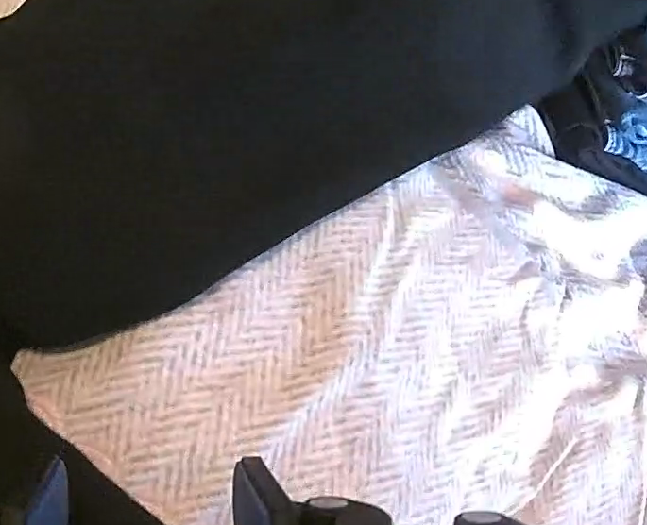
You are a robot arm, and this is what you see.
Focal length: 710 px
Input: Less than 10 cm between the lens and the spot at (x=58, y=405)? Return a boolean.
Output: false
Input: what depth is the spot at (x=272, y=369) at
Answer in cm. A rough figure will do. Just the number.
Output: 28
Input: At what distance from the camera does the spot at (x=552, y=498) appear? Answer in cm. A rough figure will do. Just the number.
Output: 31
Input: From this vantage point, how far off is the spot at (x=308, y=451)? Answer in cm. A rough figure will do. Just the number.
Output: 27
